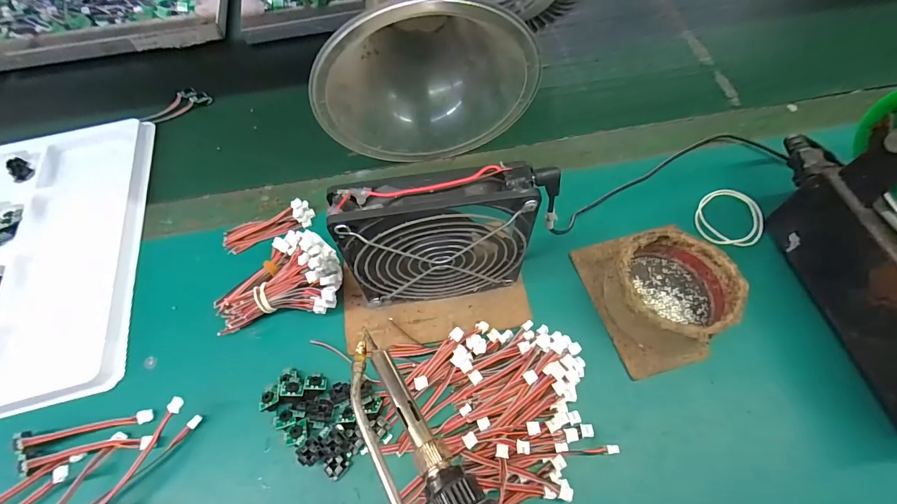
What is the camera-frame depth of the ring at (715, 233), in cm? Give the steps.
Edges: (694, 218), (763, 218)
Physical size across the line of sight ~ 6.2 cm
Size in the image = 763 - 694 = 69 px
Focal length ~ 390 px
Distance from the camera = focal length * physical size / size in the image = 390 * 6.2 / 69 = 35.0 cm
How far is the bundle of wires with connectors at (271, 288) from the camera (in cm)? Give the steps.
Edges: (214, 303), (342, 276)
Physical size across the line of sight ~ 10.3 cm
Size in the image = sqrt((342 - 214)**2 + (303 - 276)**2) = 131 px
Distance from the camera = focal length * physical size / size in the image = 390 * 10.3 / 131 = 30.7 cm
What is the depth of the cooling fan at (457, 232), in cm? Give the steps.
Edges: (326, 222), (559, 193)
Physical size across the line of sight ~ 15.8 cm
Size in the image = sqrt((559 - 326)**2 + (222 - 193)**2) = 235 px
Distance from the camera = focal length * physical size / size in the image = 390 * 15.8 / 235 = 26.2 cm
